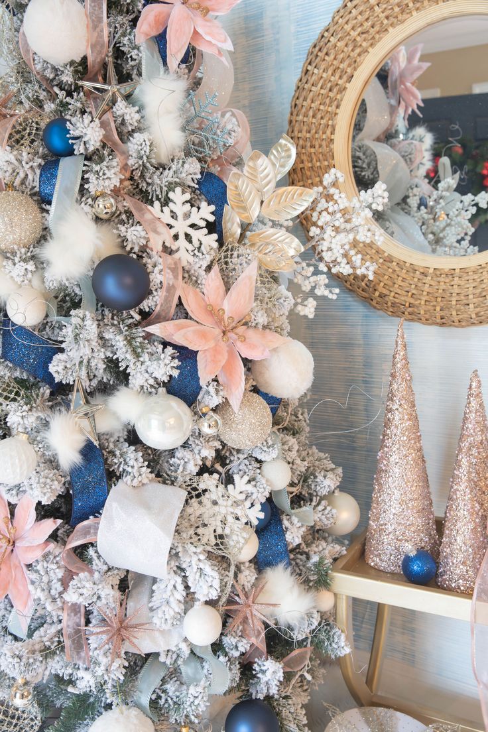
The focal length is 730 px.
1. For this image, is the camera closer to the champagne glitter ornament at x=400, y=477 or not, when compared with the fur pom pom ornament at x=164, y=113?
no
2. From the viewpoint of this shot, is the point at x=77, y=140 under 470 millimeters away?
no
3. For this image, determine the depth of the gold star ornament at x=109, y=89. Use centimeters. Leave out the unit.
92.0
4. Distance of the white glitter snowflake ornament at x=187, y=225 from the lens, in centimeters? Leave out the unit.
96.8
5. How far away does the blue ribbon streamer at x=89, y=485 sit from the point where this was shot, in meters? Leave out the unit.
0.943
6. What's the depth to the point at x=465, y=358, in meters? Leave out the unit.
1.263
